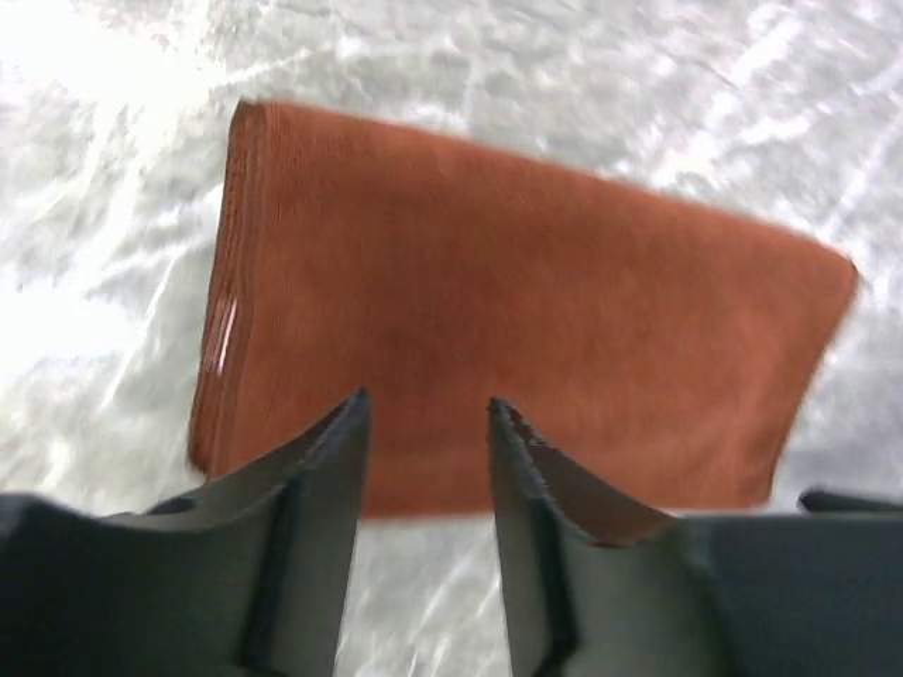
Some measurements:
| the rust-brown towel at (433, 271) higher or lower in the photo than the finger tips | higher |
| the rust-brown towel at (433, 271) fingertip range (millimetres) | 71 |
